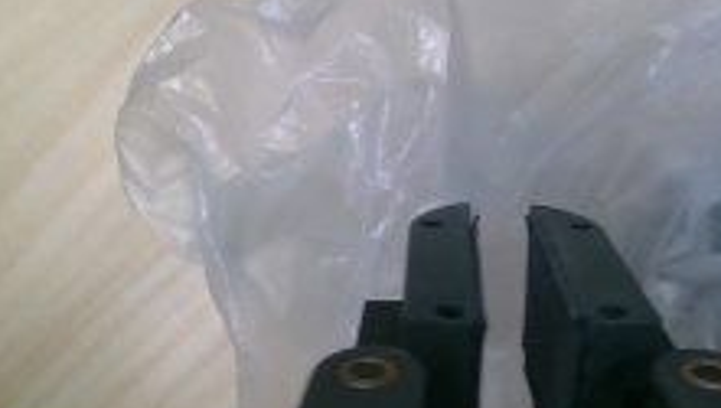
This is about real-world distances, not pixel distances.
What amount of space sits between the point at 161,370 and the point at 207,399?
0.012 metres

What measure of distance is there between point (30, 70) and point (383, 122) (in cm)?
8.8

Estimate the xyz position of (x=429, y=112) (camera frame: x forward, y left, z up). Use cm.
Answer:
(16.8, -1.7, 2.1)

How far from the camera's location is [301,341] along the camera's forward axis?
0.147 m

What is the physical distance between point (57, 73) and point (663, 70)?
0.478 ft

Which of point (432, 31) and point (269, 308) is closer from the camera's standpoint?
point (269, 308)

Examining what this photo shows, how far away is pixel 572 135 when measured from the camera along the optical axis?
164mm

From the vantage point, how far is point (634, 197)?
15.6 cm

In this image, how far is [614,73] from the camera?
0.545ft

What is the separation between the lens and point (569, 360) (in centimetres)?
8.1

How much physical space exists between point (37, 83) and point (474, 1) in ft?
0.354

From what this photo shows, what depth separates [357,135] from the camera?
0.169 m

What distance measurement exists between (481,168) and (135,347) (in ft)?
0.281

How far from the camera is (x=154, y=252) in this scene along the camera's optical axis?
163mm

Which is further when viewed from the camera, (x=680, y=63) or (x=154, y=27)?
(x=154, y=27)

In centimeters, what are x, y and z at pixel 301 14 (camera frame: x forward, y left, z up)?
(17.8, 1.3, 4.5)

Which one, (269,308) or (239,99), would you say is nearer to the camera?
(269,308)

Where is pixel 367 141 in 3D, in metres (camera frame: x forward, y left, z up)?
(0.168, -0.002, 0.014)

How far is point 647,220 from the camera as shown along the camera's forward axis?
0.153m

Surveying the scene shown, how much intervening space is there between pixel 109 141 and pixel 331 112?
0.052m

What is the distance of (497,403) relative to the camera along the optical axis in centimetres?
13.9
